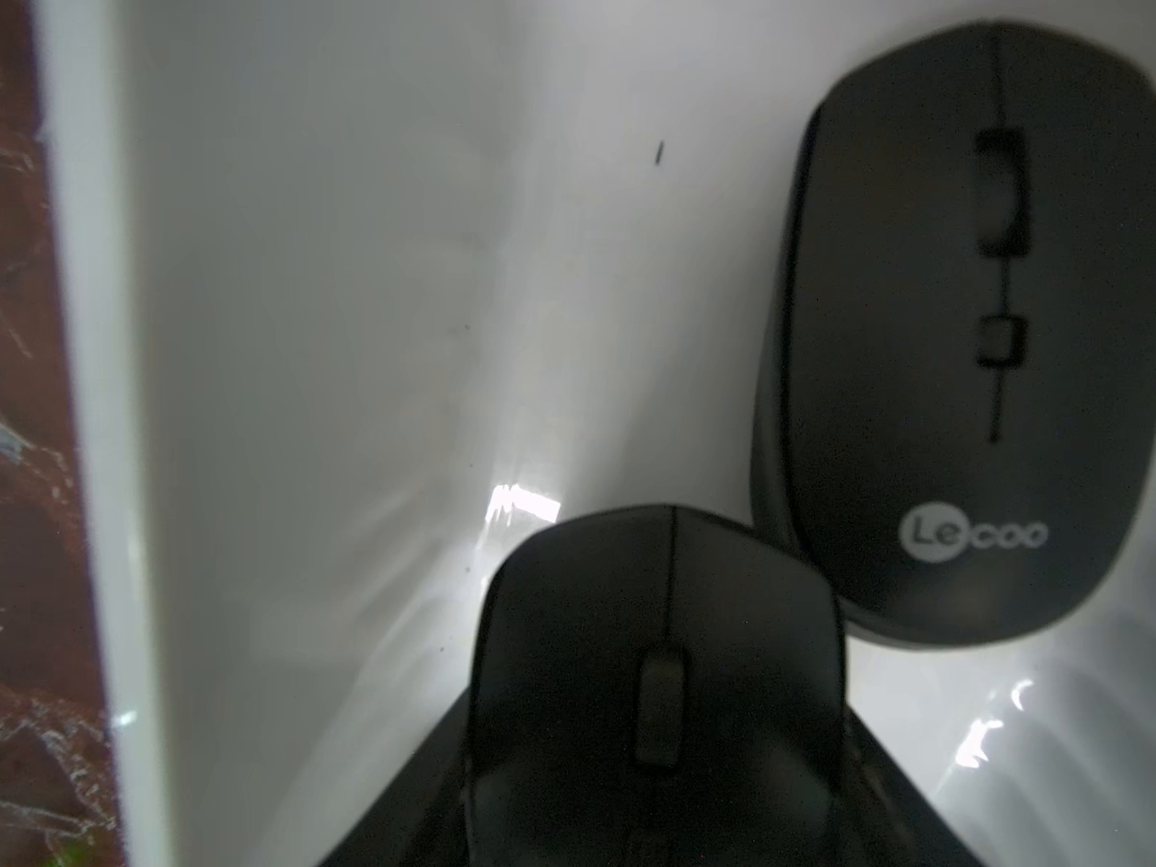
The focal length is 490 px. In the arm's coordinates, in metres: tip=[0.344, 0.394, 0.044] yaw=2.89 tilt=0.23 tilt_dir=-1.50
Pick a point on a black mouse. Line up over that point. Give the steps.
Black mouse: pixel (960, 395)
Spot straight below the gripper: (648, 707)
Offset right in the picture ≈ 0.045 m
Offset up in the picture ≈ 0.060 m
Picture right, in the arm's axes = (cos(yaw), sin(yaw)) = (cos(2.89), sin(2.89)) = (-0.969, 0.249)
Picture up, in the arm's axes = (-sin(yaw), cos(yaw)) = (-0.249, -0.969)
Move = offset right × picture right + offset up × picture up = 0.045 × (-0.969, 0.249) + 0.060 × (-0.249, -0.969) = (-0.059, -0.047) m
New position = tip + move = (0.344, 0.394) + (-0.059, -0.047) = (0.285, 0.347) m
Distance to move = √((-0.059)² + (-0.047)²) = 0.075 m
Lined up already (within 0.02 m)? 0.075 ≥ 0.02, so no
